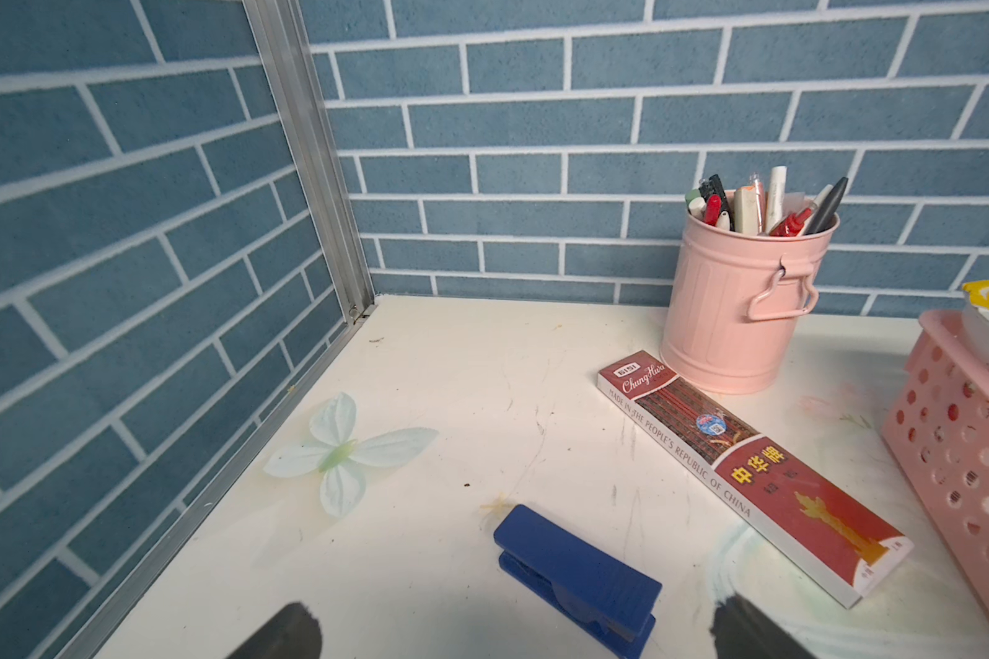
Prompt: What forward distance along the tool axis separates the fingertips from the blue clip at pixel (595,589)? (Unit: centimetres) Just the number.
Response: 6.3

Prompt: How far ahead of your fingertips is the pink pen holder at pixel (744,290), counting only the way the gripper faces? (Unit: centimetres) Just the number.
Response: 20.3

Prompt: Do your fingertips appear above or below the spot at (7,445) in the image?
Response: below

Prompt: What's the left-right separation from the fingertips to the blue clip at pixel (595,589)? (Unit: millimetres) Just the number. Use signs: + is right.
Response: +37

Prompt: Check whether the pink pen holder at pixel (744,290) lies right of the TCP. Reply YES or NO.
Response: YES

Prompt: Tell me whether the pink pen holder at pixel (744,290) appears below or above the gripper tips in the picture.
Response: above

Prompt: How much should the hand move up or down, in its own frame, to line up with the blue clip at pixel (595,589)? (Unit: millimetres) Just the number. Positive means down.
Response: +80

